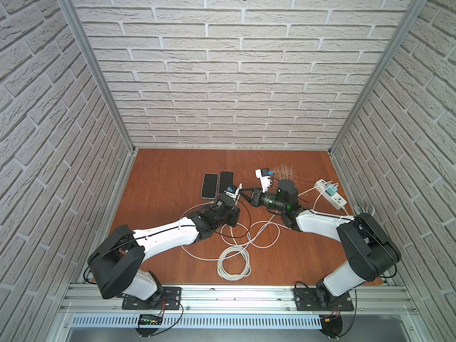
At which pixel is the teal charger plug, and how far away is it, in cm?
(331, 191), 97.5 cm
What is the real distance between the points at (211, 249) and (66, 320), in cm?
54.2
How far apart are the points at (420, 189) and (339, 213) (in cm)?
31.8
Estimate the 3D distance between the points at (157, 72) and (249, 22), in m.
0.42
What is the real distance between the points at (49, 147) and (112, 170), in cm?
41.3
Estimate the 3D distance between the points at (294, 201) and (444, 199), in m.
0.43
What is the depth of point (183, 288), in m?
0.80
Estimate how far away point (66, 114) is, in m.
0.74
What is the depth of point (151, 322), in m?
0.72
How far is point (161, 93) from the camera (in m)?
1.00
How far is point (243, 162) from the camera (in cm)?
117.7
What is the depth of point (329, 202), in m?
1.00
